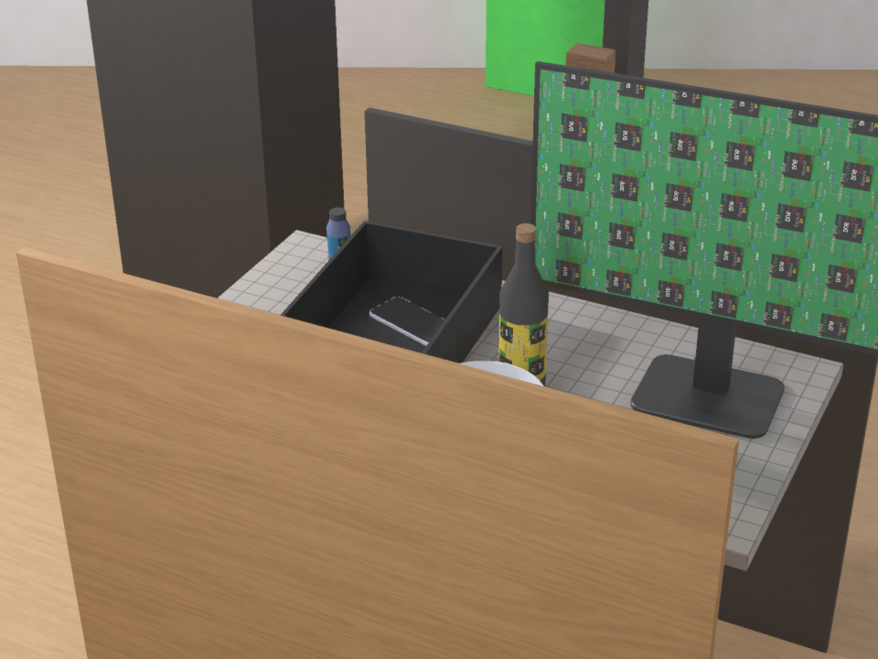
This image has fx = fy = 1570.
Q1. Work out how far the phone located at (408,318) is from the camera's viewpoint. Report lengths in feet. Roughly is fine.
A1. Approximately 9 feet

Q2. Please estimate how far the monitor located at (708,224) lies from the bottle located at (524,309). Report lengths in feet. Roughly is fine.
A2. Approximately 1 foot

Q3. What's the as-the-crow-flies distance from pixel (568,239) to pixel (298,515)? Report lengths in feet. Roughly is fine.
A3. Approximately 2 feet

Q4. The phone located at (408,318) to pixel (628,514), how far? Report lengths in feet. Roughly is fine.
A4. Approximately 3 feet

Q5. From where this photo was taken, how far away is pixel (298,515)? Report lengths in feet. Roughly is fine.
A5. Approximately 7 feet

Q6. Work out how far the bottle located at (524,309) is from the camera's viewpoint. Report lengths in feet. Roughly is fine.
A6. Approximately 8 feet

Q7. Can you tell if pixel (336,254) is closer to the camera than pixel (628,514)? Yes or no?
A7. No

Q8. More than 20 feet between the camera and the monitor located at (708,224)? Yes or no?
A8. No

